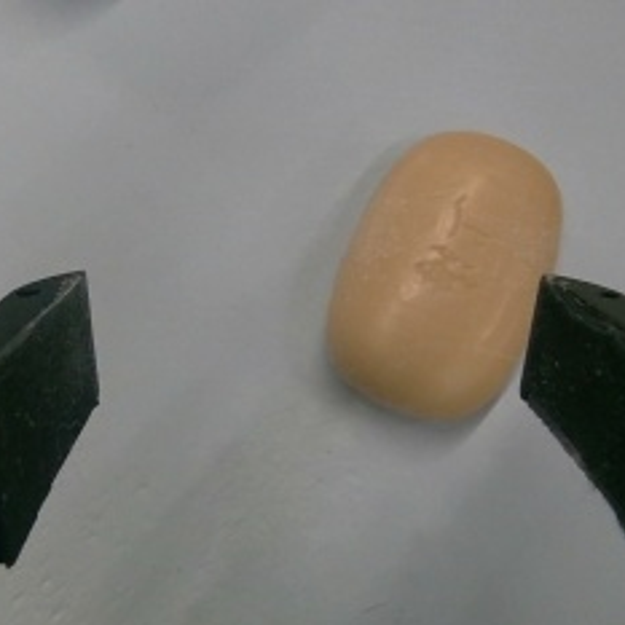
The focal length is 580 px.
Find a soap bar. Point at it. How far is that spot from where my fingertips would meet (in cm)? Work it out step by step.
Where the fingertips would meet: pixel (299, 296), depth ≈ 10.8 cm
Soap bar: pixel (451, 248), depth ≈ 16.4 cm
Ahead = object depth - fingertip depth = 16.4 - 10.8 = 5.6 cm
Right of the fingertips ≈ 4.5 cm
Down from the fingertips ≈ -1.6 cm
Total distance = √(ahead² + right² + down²) = √(5.6² + 4.5² + (-1.6)²) = 7.4 cm
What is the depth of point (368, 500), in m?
0.17
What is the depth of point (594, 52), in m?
0.21
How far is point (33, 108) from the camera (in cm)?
21.7
